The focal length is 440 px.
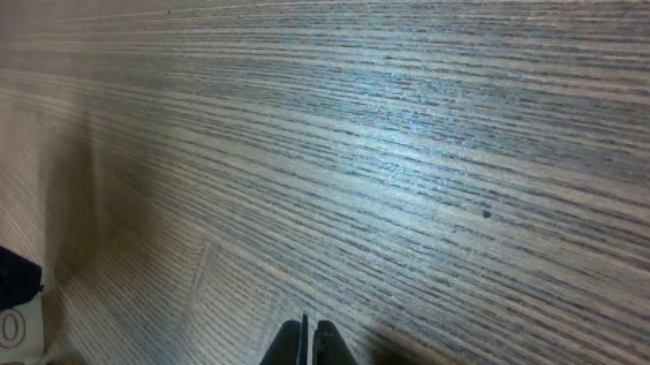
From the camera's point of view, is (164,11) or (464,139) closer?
(464,139)

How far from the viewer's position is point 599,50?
0.268 ft

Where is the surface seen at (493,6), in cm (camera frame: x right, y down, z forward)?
(3.6, -3.8, 9.5)

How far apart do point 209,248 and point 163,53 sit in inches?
3.46

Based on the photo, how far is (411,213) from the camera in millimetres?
100

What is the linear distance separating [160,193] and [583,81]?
0.139 metres

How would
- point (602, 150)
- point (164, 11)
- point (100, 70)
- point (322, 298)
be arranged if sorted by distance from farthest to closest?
point (100, 70)
point (164, 11)
point (322, 298)
point (602, 150)

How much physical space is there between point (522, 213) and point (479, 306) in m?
0.020

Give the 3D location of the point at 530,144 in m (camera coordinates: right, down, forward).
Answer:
(0.040, -0.007, 0.087)

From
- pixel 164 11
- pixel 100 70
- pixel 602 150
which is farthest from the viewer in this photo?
pixel 100 70

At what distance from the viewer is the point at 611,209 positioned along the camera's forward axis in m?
0.077

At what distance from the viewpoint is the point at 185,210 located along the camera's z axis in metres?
0.152

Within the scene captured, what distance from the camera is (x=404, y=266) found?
99 millimetres

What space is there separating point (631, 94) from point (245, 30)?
11.2cm

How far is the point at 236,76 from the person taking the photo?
146mm

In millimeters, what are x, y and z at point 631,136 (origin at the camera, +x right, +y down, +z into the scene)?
(53, -8, 77)

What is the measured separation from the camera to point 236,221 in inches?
5.32

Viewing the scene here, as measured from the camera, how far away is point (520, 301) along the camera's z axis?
8.4cm

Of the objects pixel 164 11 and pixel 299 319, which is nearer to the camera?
pixel 299 319

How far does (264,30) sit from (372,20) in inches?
1.64

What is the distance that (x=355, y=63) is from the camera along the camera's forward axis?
11.6cm

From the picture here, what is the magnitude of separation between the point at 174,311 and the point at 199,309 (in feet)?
0.046

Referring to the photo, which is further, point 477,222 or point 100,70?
point 100,70
